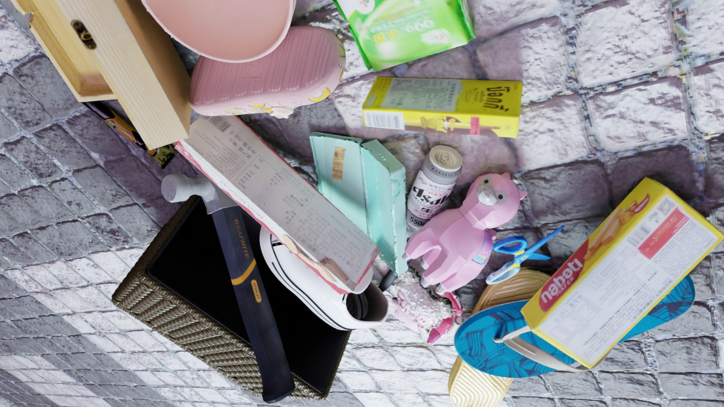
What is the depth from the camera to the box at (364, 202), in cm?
65.7
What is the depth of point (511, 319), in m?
0.609
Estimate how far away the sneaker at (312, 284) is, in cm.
72.7
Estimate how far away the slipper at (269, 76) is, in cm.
53.9
